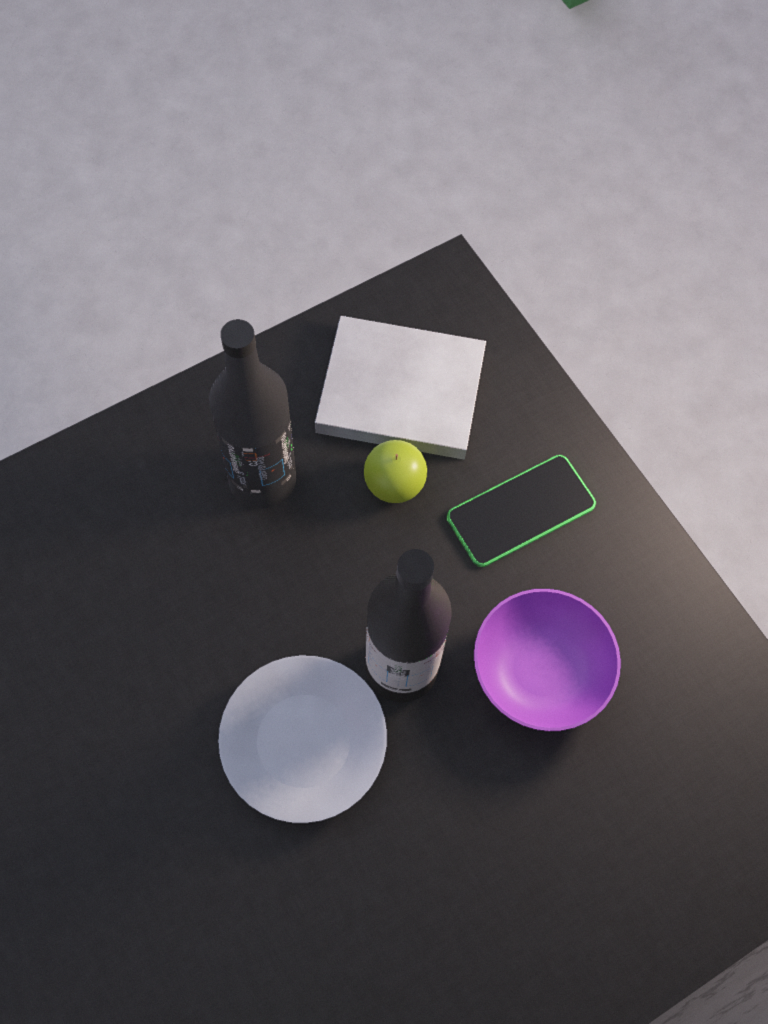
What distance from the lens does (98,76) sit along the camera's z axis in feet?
8.345

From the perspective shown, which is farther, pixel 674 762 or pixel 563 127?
pixel 563 127

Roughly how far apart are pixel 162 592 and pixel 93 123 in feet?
5.277

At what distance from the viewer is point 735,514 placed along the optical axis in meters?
2.163

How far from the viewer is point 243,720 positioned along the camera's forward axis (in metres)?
1.171

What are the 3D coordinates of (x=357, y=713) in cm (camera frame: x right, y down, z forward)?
(-2.7, 20.6, 117.8)

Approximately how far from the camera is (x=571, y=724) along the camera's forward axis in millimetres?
1150

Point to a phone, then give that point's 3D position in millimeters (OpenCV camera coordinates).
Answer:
(520, 510), at (151, -2, 1275)

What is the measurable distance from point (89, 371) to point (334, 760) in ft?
4.314

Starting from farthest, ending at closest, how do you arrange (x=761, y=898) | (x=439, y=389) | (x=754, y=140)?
(x=754, y=140) > (x=439, y=389) > (x=761, y=898)

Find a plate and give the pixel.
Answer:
(302,739)

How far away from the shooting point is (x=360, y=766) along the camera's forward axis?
3.790ft

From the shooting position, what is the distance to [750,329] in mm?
2325

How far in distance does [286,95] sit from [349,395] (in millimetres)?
1468

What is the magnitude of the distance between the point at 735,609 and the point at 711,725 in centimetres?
13.3

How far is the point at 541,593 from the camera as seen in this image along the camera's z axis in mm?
1204

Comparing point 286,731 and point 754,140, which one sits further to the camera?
point 754,140

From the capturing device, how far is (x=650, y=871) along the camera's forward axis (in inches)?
44.65

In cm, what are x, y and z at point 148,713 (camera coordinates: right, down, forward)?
(-24.2, 20.7, 118.4)
